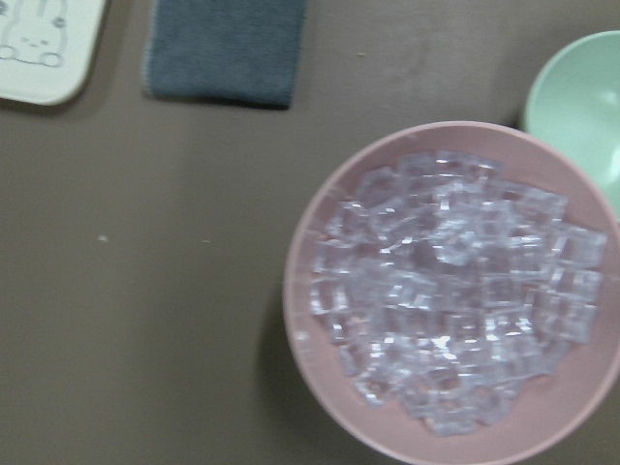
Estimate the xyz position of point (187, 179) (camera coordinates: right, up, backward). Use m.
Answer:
(-0.101, 0.042, -0.367)

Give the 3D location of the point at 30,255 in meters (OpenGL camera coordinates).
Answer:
(-0.229, -0.020, -0.364)

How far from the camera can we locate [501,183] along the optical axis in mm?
290

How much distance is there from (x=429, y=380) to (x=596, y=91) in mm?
261

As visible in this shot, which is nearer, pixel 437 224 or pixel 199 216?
pixel 437 224

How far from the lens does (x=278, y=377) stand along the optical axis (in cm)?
35.0

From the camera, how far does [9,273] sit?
363 mm

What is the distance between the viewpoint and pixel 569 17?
37.2 centimetres

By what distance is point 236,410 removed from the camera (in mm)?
349

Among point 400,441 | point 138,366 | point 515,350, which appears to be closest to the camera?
point 400,441

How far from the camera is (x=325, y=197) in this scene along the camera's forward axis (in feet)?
0.874

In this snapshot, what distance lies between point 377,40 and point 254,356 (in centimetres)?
27.8

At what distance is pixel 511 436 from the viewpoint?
0.886 feet

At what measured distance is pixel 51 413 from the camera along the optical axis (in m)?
0.352

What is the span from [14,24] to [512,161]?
0.416 meters

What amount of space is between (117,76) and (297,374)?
28.8cm

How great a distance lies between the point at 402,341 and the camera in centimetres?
30.3

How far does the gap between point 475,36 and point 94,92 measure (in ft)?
1.055

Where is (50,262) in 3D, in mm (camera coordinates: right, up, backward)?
(-212, -25, -363)

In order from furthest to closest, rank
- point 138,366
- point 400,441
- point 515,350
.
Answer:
1. point 138,366
2. point 515,350
3. point 400,441

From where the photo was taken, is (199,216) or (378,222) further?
(199,216)

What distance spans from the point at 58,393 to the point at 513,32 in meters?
0.472
